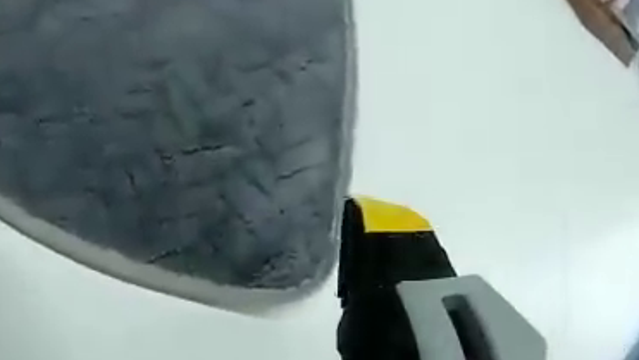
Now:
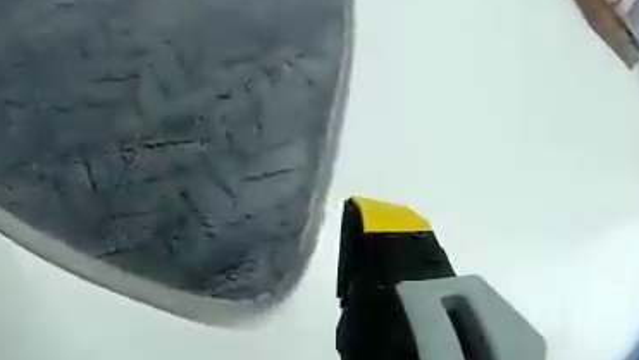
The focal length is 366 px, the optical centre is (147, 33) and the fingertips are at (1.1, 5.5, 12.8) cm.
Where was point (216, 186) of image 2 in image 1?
[251, 186]
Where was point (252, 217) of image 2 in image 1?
[286, 212]
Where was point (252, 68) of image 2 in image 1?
[267, 73]
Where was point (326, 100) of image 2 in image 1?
[338, 99]
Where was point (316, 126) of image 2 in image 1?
[332, 124]
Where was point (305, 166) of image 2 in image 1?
[328, 161]
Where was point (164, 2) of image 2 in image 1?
[175, 14]
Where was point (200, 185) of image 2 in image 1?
[237, 186]
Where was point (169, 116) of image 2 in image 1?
[201, 122]
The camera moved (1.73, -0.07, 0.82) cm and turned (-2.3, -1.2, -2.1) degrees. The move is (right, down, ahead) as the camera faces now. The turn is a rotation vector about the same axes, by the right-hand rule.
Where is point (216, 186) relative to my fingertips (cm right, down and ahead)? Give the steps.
In image 1: (251, 186)
Lens distortion: too large to triangulate
Depth by eye: about 14.3 cm
Right of the camera: about 2.9 cm
Down from the camera: about 6.5 cm
Offset = (right, down, depth) - fingertips = (2.9, 6.5, 14.3) - (1.1, 5.5, 12.8) = (1.8, 1.0, 1.5) cm
Between the fingers? no
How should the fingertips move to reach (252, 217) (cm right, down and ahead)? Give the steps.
In image 1: (286, 212)
Lens distortion: too large to triangulate
Depth by eye: about 13.5 cm
Right of the camera: about 4.4 cm
Down from the camera: about 7.7 cm
Offset = (right, down, depth) - fingertips = (4.4, 7.7, 13.5) - (1.1, 5.5, 12.8) = (3.3, 2.2, 0.7) cm
Between the fingers? no
